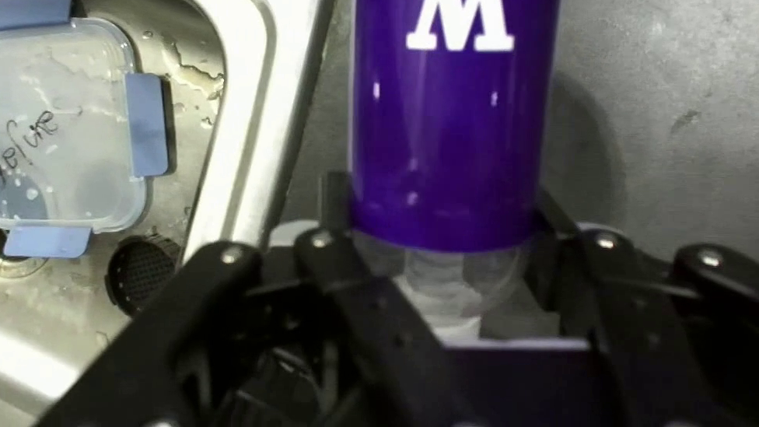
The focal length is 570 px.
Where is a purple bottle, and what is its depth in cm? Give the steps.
Position in the image: (458, 93)
Edges: (353, 55), (551, 60)
Span in the image = √((551 - 353)² + (60 - 55)²) = 198 px
True span ≈ 4.6 cm
Depth = focal length · true span / span in the image = 570 · 4.6 / 198 = 13.2 cm
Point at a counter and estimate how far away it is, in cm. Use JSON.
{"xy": [698, 101], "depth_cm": 23.6}
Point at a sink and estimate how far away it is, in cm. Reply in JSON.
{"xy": [260, 14], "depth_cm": 28.0}
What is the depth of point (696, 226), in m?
0.24
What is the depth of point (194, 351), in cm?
9.0
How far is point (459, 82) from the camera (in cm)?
12.4
